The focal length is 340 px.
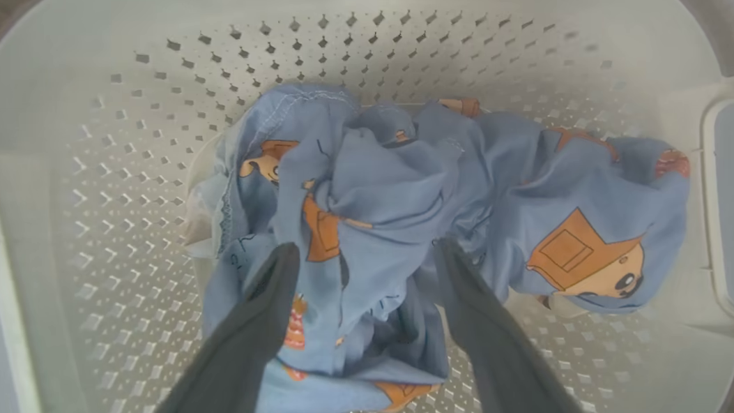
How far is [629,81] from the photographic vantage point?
6.10 inches

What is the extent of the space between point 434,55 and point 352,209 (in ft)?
0.310

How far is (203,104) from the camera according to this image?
6.42 inches

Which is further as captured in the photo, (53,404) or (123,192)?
(123,192)

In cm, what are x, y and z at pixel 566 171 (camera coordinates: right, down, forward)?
(9.1, -1.6, 15.4)

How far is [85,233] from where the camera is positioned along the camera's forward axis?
0.426 ft

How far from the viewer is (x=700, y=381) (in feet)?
0.502

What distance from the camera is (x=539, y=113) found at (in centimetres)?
20.0

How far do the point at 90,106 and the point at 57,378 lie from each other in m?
0.092

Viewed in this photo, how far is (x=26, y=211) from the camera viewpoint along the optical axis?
0.347 ft

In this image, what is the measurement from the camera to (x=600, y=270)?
0.462 feet

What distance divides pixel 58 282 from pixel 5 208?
0.031 metres

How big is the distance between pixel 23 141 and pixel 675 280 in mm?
274

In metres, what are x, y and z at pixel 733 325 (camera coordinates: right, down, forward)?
(0.163, 0.053, 0.143)

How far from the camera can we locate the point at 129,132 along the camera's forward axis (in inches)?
5.53

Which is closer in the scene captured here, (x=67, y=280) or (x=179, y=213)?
(x=67, y=280)
